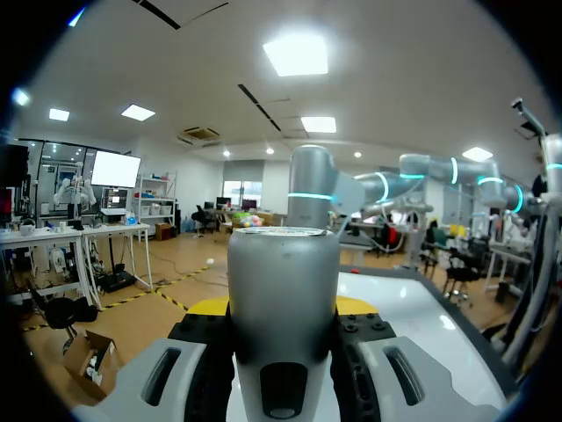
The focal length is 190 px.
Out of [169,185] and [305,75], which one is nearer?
[305,75]

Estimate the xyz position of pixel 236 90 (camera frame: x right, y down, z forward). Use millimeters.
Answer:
(-693, -1795, 2133)

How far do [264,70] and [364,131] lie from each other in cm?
232.0

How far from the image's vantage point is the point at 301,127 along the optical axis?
3.418m

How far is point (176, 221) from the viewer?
4.649 m

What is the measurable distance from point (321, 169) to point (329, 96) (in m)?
2.468

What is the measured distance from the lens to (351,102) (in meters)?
2.246

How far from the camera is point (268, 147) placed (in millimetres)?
4579

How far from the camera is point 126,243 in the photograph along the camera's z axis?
10.013 ft

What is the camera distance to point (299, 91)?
7.050 ft

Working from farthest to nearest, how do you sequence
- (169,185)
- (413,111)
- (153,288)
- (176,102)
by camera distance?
(169,185)
(176,102)
(413,111)
(153,288)

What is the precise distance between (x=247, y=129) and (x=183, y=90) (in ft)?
5.950

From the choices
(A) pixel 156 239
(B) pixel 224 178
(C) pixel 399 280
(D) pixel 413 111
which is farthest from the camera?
(B) pixel 224 178

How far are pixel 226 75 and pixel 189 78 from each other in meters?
0.516

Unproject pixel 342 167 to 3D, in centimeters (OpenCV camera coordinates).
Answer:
(163.5, -144.5, 507.9)

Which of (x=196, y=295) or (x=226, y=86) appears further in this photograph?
(x=226, y=86)

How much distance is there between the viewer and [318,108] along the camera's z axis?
2.591 metres

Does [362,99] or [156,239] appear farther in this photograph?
[156,239]

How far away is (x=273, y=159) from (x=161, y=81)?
4267 mm

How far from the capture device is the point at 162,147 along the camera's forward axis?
3994 millimetres

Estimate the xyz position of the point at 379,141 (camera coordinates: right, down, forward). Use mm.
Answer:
(2063, -1652, 3460)

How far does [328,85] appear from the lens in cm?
192.5

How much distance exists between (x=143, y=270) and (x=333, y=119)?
3.904 meters
